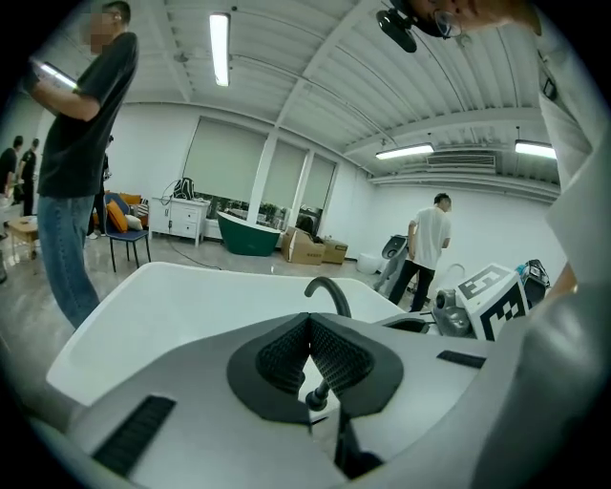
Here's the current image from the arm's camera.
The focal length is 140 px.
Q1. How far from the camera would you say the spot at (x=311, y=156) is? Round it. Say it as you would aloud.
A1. ten feet

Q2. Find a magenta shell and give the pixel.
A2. not visible

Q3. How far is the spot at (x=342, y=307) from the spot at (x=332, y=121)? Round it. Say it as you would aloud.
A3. ten feet

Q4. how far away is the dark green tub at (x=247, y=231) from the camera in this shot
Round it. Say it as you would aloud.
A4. eight feet

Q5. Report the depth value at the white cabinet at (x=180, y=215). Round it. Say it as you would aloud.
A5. six feet

